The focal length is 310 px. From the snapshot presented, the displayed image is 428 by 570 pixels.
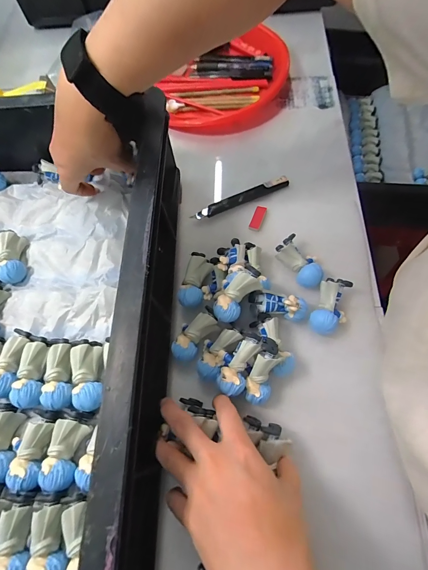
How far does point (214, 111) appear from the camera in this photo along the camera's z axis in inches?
18.79

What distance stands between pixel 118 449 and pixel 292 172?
0.399m

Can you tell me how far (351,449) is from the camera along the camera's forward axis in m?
0.299

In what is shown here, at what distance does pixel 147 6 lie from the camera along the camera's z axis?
0.663 ft

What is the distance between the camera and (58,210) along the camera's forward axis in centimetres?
38.3

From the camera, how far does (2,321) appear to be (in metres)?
0.334

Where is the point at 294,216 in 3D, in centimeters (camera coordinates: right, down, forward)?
(10.4, -8.9, 40.2)

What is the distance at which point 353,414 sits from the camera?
308 millimetres

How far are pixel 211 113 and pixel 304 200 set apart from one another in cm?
20.3

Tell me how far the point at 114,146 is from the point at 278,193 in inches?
8.68

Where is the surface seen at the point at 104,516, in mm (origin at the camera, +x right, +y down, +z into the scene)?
(-62, 133, 178)

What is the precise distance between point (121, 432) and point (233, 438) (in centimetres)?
8.3

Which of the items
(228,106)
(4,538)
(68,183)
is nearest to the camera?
(4,538)

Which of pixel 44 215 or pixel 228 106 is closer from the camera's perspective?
pixel 44 215

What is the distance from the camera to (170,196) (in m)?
0.402

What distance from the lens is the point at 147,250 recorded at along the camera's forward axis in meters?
0.248

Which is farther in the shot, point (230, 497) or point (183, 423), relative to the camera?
point (183, 423)

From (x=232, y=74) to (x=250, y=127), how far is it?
126 mm

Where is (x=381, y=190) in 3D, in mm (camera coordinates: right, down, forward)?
(313, -177, 586)

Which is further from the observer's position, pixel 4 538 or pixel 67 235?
pixel 67 235

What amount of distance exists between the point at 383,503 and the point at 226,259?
10.55 inches

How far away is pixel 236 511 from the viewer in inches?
7.50

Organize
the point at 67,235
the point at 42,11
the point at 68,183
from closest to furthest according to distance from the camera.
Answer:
the point at 68,183 < the point at 67,235 < the point at 42,11
